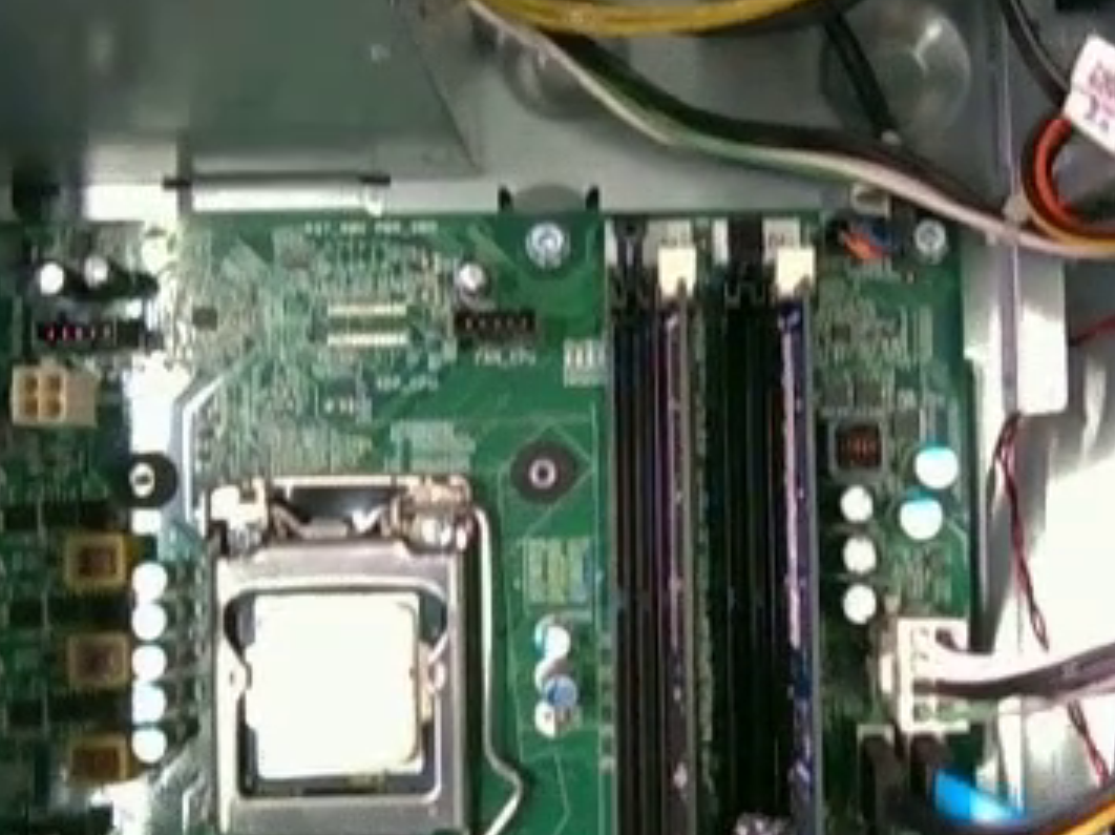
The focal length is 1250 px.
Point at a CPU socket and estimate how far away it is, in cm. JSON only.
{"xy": [351, 578], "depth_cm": 22.8}
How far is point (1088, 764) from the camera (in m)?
0.244
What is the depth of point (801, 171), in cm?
23.7
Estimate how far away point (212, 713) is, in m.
0.227
